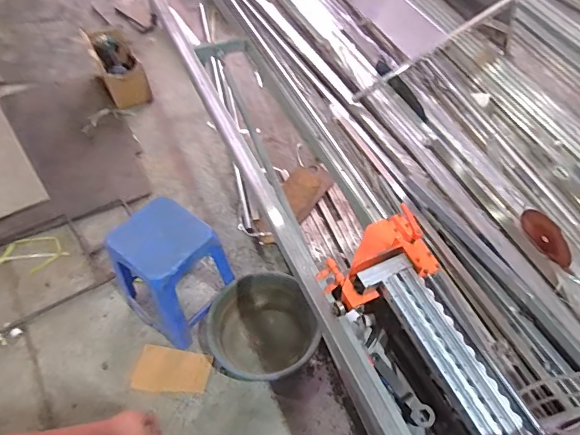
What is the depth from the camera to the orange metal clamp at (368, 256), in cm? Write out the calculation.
Edge pixels: (325, 293), (422, 229)
Real size across the view ~ 27.2 cm
Size in the image = sqrt((422 - 325)**2 + (293 - 229)**2) = 116 px
Focal length ~ 410 px
Distance = focal length * real size / size in the image = 410 * 27.2 / 116 = 96.1 cm
